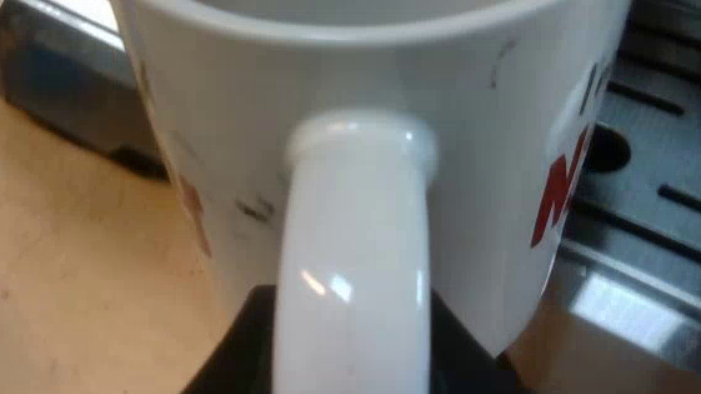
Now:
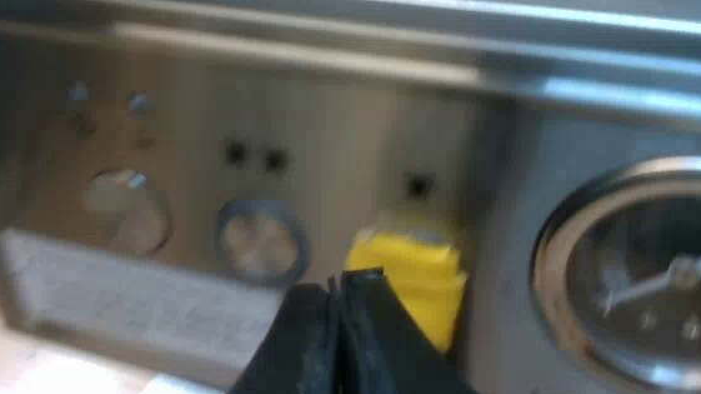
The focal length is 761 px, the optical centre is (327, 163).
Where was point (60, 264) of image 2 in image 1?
out of view
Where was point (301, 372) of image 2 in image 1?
on the gripper
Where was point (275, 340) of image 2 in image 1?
on the gripper
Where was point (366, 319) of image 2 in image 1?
on the gripper
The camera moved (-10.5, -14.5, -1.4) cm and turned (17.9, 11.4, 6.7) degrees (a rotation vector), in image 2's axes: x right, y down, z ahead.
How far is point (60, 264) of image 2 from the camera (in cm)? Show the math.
Match in image 1: out of view, so can't triangulate
Depth: about 17.1 cm
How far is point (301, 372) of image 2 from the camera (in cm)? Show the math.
Match in image 1: it moves with the camera, so can't triangulate
Depth: about 8.6 cm
